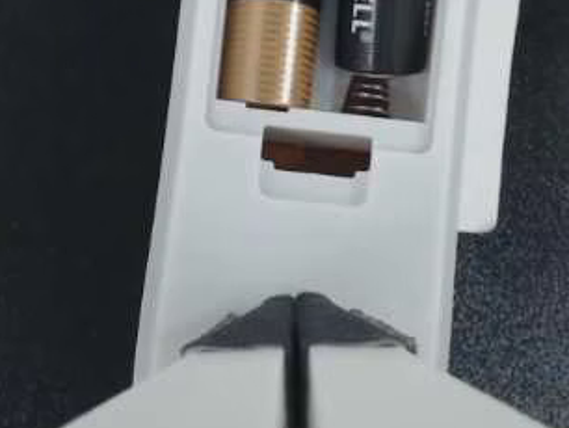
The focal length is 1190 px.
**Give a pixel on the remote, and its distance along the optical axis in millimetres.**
[222, 259], 168 millimeters

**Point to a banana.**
No banana visible

